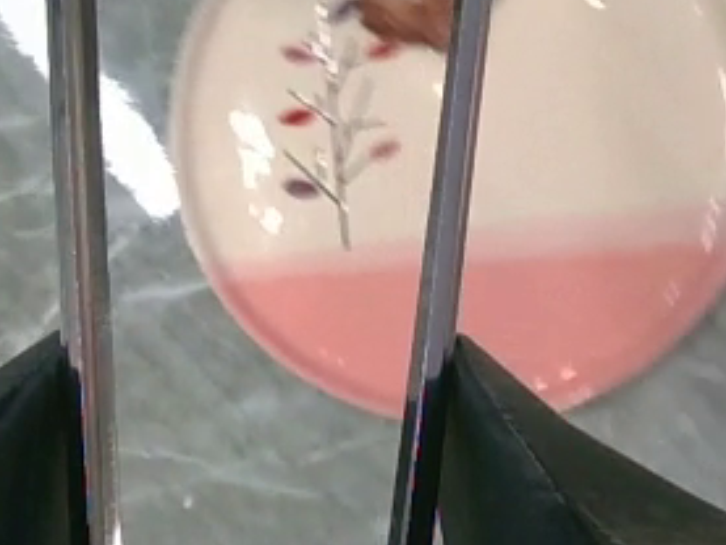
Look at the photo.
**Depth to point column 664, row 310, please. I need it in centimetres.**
36.8 centimetres.

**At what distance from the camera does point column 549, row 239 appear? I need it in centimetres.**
37.4 centimetres.

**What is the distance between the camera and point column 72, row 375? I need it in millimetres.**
132 millimetres.

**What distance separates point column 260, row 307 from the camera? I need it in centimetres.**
38.8 centimetres.

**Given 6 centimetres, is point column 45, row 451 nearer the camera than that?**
No.

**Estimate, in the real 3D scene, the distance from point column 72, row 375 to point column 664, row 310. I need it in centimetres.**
27.6 centimetres.

